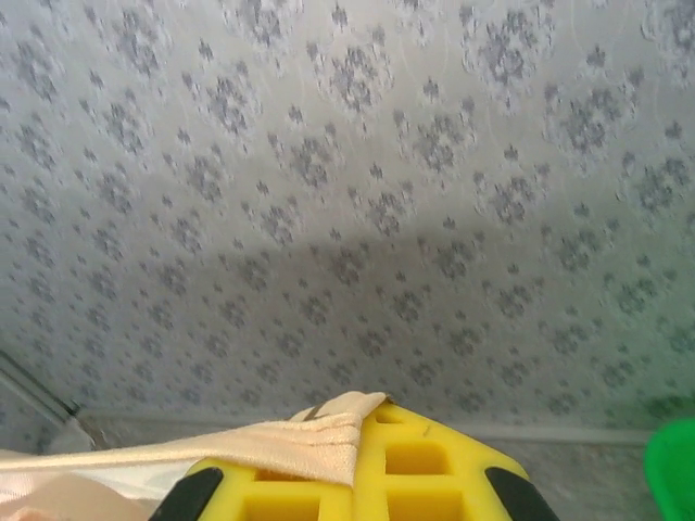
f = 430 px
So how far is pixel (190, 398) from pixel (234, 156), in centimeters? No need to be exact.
50

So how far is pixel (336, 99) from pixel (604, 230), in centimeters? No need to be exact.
27

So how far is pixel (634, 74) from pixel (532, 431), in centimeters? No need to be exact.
46

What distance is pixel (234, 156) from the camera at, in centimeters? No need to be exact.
40

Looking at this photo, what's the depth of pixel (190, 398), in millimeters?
728

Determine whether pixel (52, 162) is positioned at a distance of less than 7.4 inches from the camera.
No

